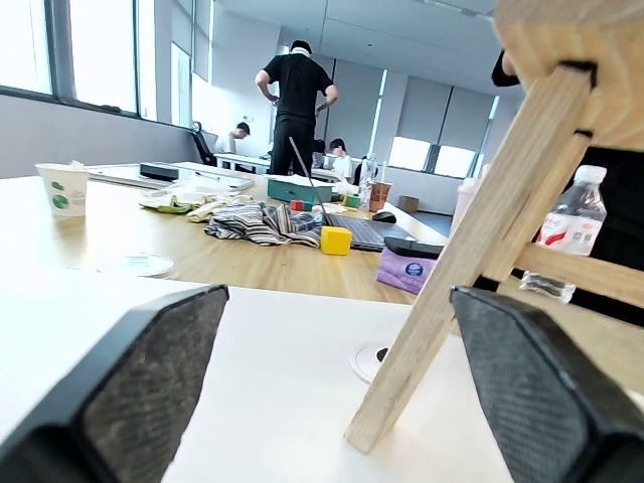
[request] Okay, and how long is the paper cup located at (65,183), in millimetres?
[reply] In real life, the paper cup located at (65,183) is about 81 millimetres long.
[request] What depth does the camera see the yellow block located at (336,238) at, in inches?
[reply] The yellow block located at (336,238) sits 22 inches from the camera.
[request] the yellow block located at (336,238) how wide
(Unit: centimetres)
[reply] Width-wise, the yellow block located at (336,238) comes in at 5 centimetres.
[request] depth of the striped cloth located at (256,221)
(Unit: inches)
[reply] Looking through the camera, the striped cloth located at (256,221) is about 22 inches away.
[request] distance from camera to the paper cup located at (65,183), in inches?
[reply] The range from the camera to the paper cup located at (65,183) is 19 inches.
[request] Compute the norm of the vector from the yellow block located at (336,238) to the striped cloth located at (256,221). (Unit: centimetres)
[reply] The striped cloth located at (256,221) lies at a distance from the yellow block located at (336,238) of about 15 centimetres.
